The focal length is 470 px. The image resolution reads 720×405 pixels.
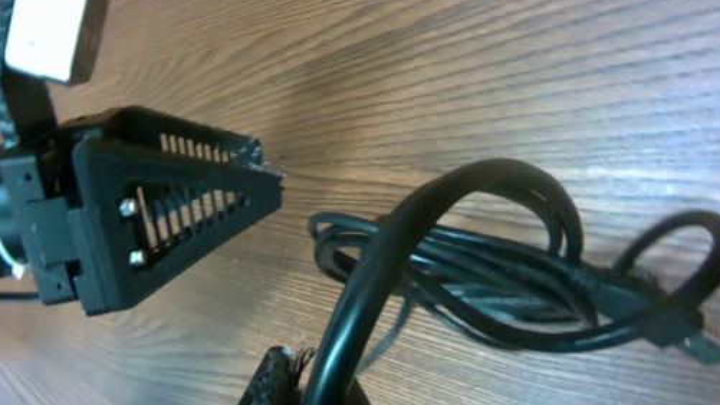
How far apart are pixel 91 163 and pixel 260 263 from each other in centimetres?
25.3

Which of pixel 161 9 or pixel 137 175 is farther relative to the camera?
pixel 161 9

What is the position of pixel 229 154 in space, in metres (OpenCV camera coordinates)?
(-0.078, -0.028, 0.270)

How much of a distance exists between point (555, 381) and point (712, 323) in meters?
0.08

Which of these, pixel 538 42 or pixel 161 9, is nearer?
pixel 538 42

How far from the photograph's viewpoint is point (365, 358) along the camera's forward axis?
0.34 m

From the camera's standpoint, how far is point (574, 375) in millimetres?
260

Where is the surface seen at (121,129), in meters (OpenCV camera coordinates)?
(-0.127, -0.039, 0.236)

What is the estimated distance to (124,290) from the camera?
172 mm

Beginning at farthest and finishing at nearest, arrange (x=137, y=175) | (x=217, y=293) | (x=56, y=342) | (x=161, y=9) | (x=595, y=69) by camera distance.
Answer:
(x=56, y=342)
(x=161, y=9)
(x=217, y=293)
(x=595, y=69)
(x=137, y=175)

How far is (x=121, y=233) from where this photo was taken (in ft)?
0.55

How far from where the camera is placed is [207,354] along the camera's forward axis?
1.433 feet

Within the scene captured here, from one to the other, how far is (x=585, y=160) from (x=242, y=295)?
0.29 m

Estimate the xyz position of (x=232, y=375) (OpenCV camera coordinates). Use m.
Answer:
(-0.117, 0.158, 0.415)

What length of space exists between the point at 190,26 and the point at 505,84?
0.34m

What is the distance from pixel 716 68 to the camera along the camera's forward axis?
231mm

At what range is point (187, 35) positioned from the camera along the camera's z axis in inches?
18.63

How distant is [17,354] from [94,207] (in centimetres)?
78.4

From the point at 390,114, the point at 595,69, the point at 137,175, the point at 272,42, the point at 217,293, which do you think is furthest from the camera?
the point at 217,293

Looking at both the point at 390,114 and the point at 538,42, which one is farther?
the point at 390,114

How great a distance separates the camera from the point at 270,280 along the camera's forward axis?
391mm

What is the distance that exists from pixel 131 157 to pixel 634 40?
24.8 cm

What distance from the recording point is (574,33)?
265mm
